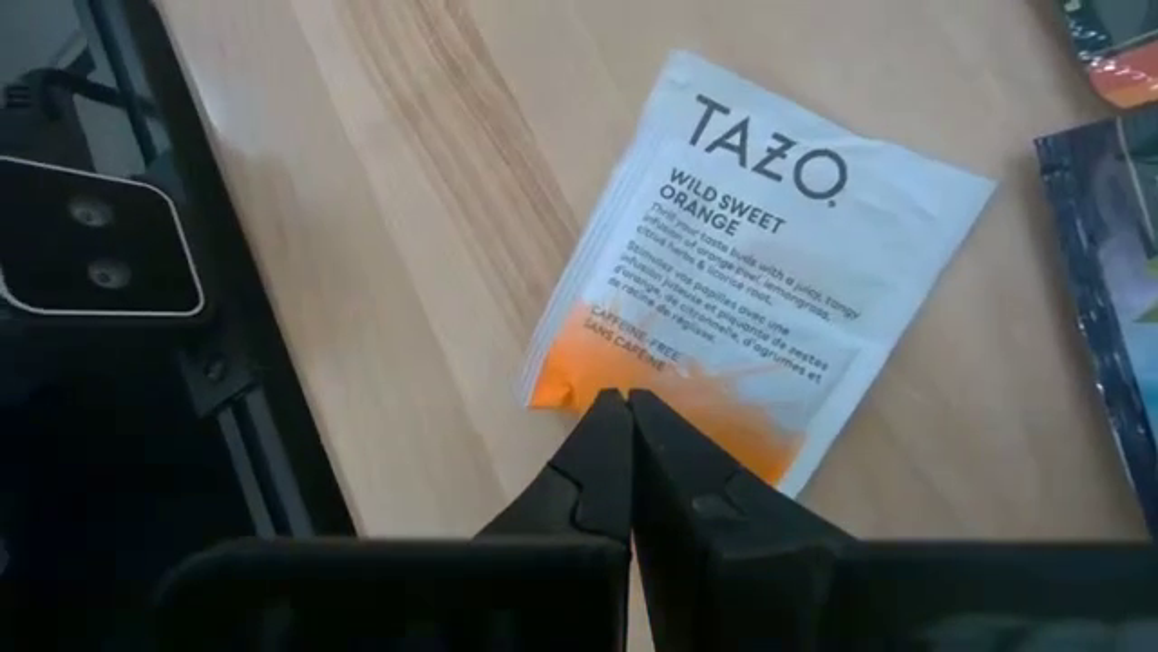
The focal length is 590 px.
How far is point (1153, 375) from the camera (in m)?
0.094
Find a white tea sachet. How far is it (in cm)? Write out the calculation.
Location: (760, 272)
Opposite edges: (590, 221), (892, 348)
Size in the image = √((892 − 590)² + (348 − 221)²) = 328 px
Physical size ≈ 6.5 cm
Depth = focal length × physical size / size in the image = 590 × 6.5 / 328 = 11.7 cm
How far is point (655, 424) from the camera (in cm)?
8.9
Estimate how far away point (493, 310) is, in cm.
14.1
